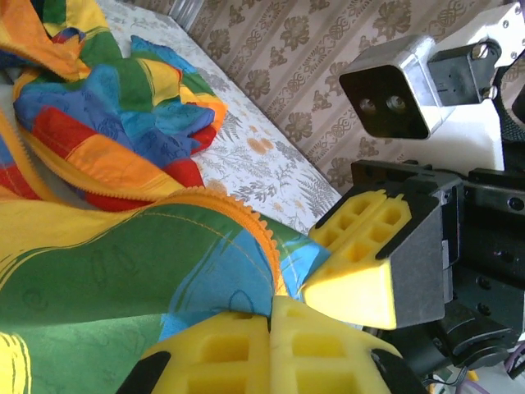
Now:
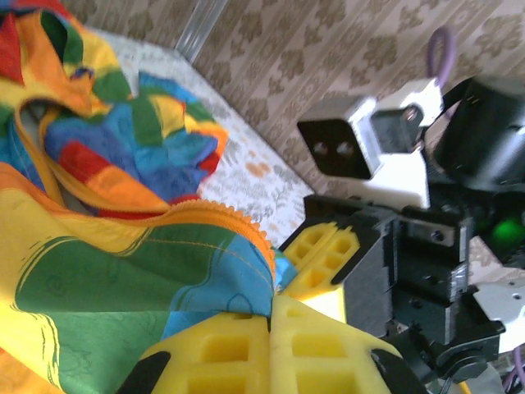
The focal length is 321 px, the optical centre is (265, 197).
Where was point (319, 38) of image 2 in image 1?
[326, 3]
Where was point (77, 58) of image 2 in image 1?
[59, 18]
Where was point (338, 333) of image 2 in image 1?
on the gripper
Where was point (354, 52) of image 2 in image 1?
[364, 19]
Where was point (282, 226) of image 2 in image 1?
[287, 205]
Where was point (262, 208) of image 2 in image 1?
[265, 186]
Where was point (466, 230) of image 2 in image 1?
out of view
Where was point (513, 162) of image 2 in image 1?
out of view
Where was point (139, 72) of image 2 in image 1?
[131, 37]
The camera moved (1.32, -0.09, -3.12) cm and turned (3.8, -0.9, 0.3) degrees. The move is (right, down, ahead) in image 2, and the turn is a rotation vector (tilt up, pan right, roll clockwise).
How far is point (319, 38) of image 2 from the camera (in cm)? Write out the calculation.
Same point in image 1: (326, 3)
Lens distortion: small
Corrected for the turn = (326, 3) rotated by (-3.8, 0.9, -0.3) degrees = (328, 30)
Shift in x = 328 - 319 = 9 px, too small to triangulate
Depth by eye ≈ 68.3 cm
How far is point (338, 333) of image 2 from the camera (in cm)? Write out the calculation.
Same point in image 1: it moves with the camera, so can't triangulate
Depth by eye ≈ 7.0 cm
